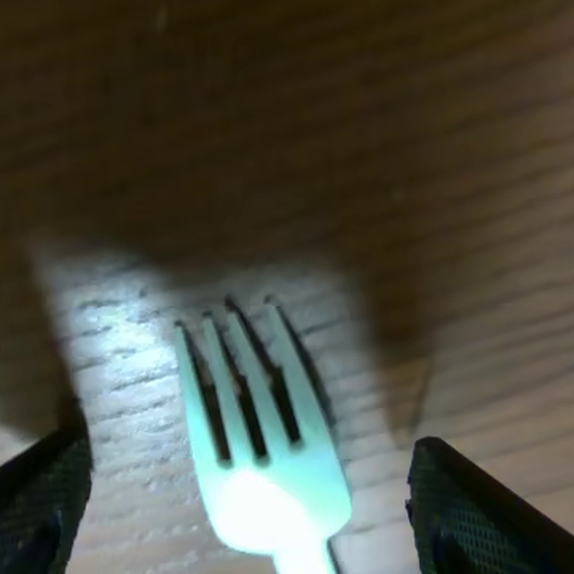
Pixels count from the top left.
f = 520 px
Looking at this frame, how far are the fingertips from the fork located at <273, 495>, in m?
0.006 meters from the fingertips.

